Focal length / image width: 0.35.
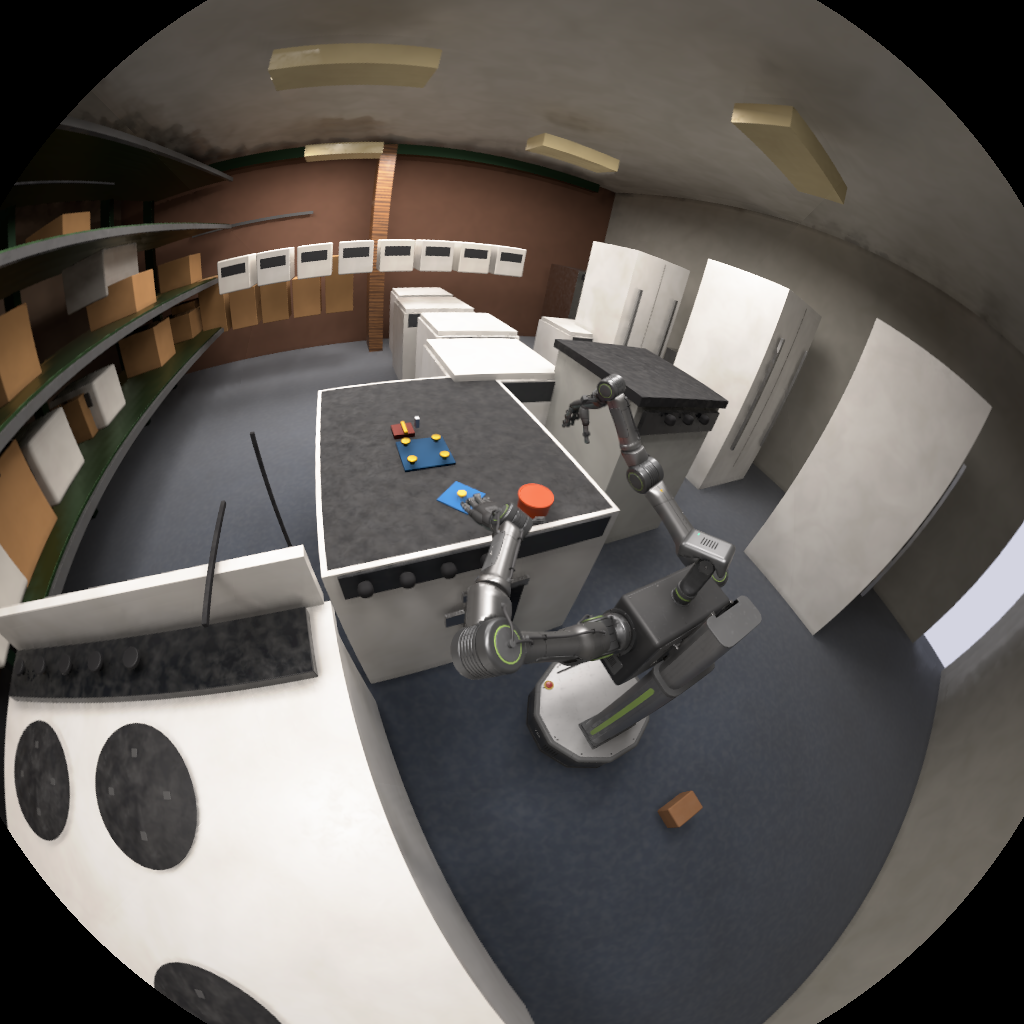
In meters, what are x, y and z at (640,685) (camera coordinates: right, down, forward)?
(0.408, 0.552, 1.001)

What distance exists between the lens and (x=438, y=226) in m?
4.474

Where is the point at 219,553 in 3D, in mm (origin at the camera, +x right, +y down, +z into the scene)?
(-2080, 295, 1951)

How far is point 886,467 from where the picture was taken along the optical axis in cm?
151.1

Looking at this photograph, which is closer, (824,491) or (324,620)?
(324,620)

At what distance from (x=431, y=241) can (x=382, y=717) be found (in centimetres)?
451.5

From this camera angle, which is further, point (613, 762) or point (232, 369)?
point (232, 369)

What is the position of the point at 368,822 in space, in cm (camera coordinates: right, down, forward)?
(-31.2, 67.5, 53.0)

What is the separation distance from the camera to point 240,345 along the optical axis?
14.111 feet

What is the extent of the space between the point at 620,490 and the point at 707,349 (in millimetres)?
2044

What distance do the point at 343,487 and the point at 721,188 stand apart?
5.372m

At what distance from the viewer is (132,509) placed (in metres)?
1.971

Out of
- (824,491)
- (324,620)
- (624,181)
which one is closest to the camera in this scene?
(324,620)

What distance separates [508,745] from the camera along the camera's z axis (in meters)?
1.506

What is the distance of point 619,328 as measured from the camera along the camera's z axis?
368.0 cm

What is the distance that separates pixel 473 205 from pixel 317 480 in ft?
19.162

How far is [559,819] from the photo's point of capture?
1.240 metres

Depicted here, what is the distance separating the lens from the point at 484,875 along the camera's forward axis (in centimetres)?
99.4

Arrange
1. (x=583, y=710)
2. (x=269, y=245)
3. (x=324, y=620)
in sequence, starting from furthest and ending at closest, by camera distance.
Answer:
(x=269, y=245) → (x=583, y=710) → (x=324, y=620)

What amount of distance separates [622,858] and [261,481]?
11.762 feet

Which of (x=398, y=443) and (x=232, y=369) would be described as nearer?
(x=398, y=443)

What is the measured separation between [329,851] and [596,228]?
8.264 metres

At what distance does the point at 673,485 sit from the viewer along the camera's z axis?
2.518m
